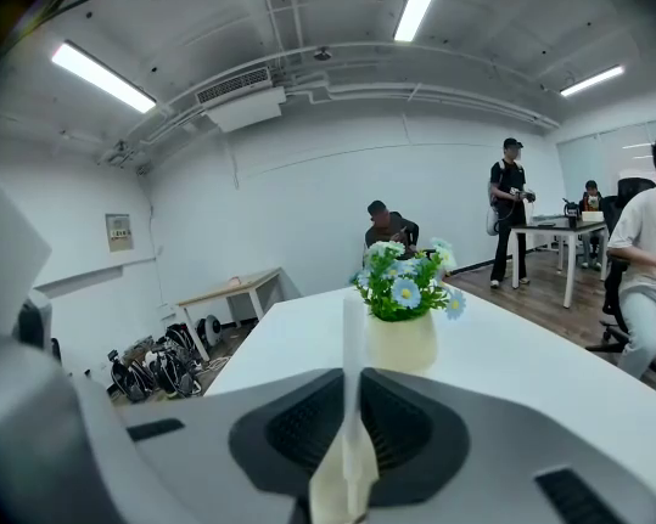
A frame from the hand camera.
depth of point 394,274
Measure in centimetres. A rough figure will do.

21

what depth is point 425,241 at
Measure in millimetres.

2521

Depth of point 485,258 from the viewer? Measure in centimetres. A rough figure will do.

252

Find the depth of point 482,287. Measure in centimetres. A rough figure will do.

186

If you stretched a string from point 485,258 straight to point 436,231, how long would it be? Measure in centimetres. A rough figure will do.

112

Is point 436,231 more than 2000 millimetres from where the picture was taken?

Yes

